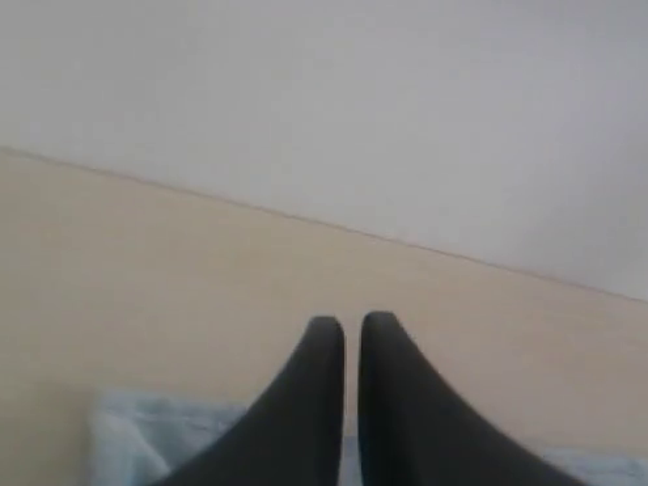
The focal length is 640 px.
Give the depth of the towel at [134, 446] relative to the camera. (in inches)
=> 15.9 in.
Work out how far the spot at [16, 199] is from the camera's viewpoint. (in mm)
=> 559 mm.
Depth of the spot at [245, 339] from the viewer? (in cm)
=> 48.7 cm.
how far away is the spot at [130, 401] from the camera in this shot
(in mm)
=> 430 mm.
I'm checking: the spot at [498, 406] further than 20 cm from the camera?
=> Yes.
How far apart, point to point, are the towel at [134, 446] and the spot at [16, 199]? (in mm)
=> 264 mm.
